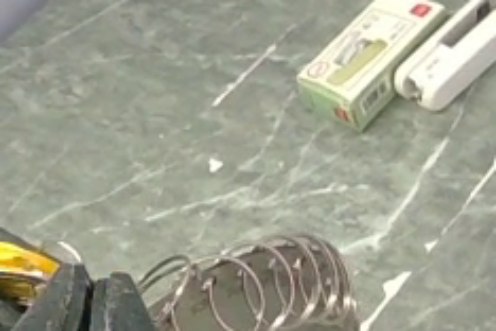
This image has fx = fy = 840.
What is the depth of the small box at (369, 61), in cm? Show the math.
Physical size: about 11.5 cm
Endpoints: (320, 111), (428, 3)
Size in the image = sqrt((428 - 320)^2 + (111 - 3)^2) = 153 px
Depth = focal length * physical size / size in the image = 840 * 11.5 / 153 = 63.1 cm
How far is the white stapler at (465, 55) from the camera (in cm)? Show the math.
Physical size: about 4.3 cm
Endpoints: (441, 28), (481, 72)
Size in the image = sqrt((481 - 441)^2 + (72 - 28)^2) = 59 px
Depth = focal length * physical size / size in the image = 840 * 4.3 / 59 = 61.2 cm
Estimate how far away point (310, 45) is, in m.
0.70
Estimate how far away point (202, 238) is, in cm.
61.8
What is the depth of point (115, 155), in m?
0.71
